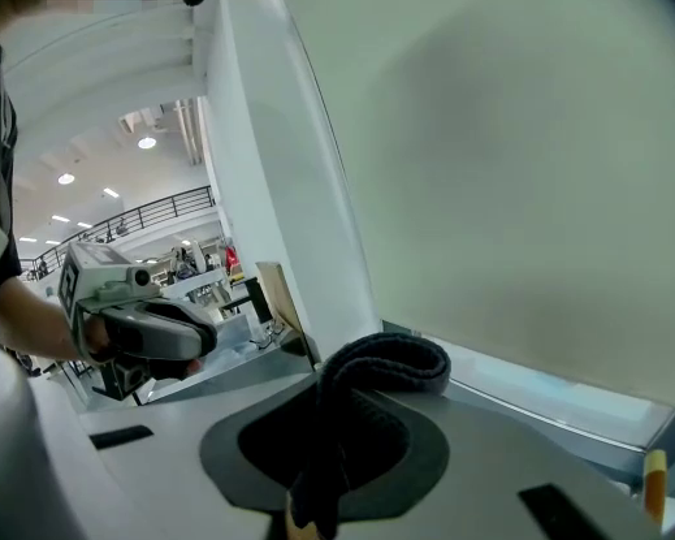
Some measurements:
[request] pixel (x=184, y=202) further from lens than pixel (x=346, y=289)
Answer yes or no.
[reply] Yes
[request] Pixel (x=190, y=259) to pixel (x=503, y=323), how far?
[reply] About 2.420 meters
[request] What depth does the camera see pixel (x=375, y=112) at?
[reply] About 0.376 meters
[request] Depth to pixel (x=503, y=323), please.
[reply] About 0.275 meters
[request] Assess if pixel (x=390, y=132) is at a larger distance from the camera than pixel (x=190, y=259). Answer yes or no.
[reply] No
[request] I need the actual distance from pixel (x=390, y=132) to pixel (x=481, y=212), not the on-screen one.
[reply] About 0.251 meters
[request] What's the distance from my viewpoint to pixel (x=481, y=212)?
[reply] About 0.270 meters
